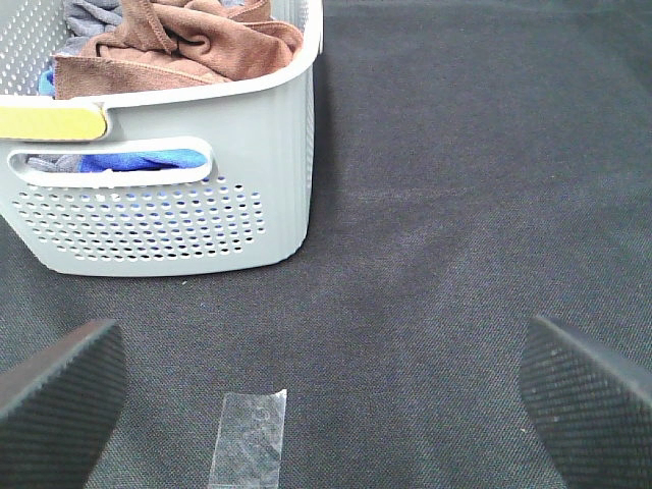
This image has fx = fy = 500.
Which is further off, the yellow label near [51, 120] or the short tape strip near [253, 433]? Looks like the short tape strip.
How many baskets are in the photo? one
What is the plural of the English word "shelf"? shelves
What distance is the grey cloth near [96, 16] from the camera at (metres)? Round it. 0.54 m, roughly.
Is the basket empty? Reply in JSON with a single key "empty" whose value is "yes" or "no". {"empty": "no"}
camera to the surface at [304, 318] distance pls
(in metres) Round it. 0.40 m, roughly.
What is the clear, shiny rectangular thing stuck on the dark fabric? a strip of clear tape
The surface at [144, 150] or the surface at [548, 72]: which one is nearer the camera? The surface at [144, 150] is nearer the lens.
